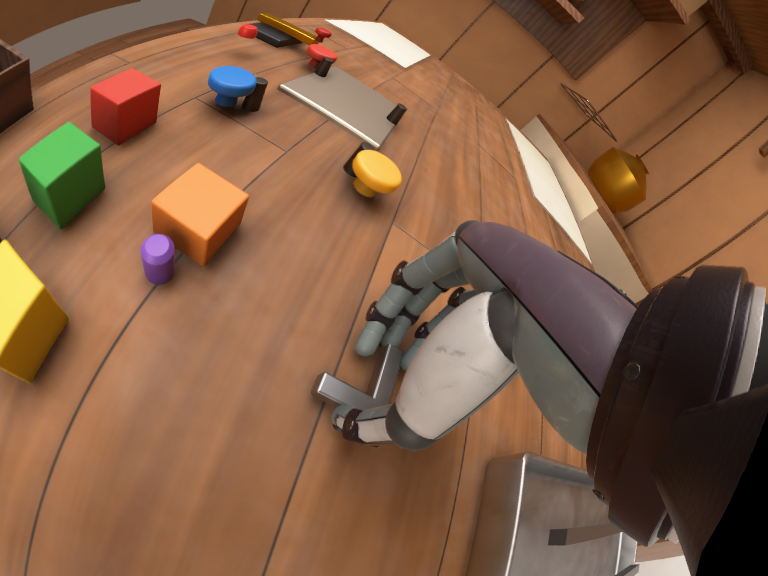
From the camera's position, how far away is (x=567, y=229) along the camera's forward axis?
0.72 metres

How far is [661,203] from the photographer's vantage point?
114.8 centimetres

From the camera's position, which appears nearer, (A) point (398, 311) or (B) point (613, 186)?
(A) point (398, 311)

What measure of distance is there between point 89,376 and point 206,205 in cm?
11.6

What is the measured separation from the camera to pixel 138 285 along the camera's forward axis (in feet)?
0.43

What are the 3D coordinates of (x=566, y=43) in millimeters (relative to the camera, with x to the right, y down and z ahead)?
(1159, -1553, 1211)

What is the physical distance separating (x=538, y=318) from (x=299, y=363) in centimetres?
14.1

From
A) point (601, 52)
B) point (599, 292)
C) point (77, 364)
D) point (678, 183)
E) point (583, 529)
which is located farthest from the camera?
point (601, 52)

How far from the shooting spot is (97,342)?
10.5 cm

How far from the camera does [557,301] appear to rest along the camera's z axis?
0.212ft

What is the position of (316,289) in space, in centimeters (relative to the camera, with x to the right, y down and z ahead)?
(-4.6, 0.1, 20.1)

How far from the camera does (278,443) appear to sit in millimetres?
141

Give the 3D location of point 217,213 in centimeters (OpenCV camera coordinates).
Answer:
(-9.4, -4.2, 14.9)

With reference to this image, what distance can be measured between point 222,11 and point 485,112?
2369 mm

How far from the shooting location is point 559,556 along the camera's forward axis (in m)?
0.19

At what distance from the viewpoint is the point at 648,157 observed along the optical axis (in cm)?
132.8

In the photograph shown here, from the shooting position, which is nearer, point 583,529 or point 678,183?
point 583,529

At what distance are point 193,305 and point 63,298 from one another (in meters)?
0.09

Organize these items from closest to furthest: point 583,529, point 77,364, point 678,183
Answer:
point 77,364, point 583,529, point 678,183

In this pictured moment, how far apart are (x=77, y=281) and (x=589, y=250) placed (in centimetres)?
131.2

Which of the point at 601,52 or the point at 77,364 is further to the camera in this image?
the point at 601,52

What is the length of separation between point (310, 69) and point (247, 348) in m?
0.42

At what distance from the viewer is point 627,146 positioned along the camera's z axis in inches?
60.86
